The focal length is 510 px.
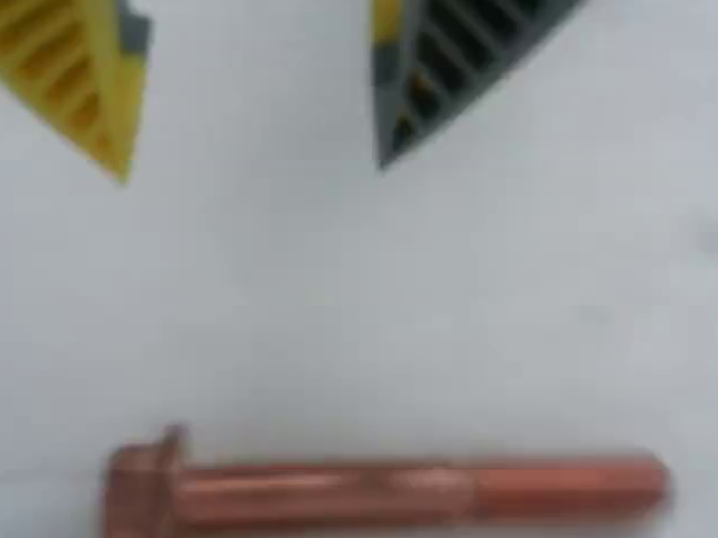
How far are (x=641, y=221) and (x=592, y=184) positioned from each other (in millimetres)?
23

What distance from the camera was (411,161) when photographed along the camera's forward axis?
17.4cm

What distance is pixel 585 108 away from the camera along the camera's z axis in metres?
0.171

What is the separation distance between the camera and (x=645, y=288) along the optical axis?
0.187 meters

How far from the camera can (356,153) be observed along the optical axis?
0.172 meters

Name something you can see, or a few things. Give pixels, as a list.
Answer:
- white sheet (451, 316)

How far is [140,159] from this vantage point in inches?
6.68

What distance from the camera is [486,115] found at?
17.1 centimetres

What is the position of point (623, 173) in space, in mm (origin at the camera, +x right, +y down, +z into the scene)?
(90, -32, 176)

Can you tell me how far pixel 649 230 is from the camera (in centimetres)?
18.1

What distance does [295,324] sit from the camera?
18.6 cm

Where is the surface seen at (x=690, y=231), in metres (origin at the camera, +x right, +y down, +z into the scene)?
(0.117, -0.013, 0.182)
